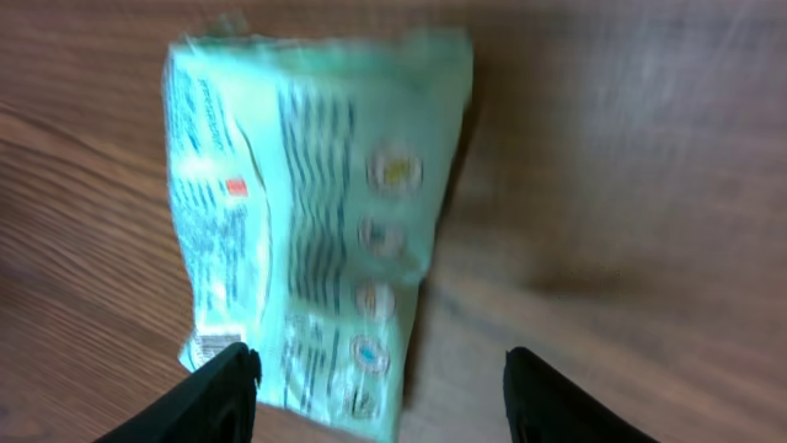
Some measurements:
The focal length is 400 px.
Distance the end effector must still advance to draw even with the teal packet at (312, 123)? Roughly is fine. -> 2 cm
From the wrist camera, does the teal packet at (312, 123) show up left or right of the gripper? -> Left
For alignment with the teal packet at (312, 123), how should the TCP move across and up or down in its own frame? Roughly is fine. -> Left by 2 cm and up by 5 cm
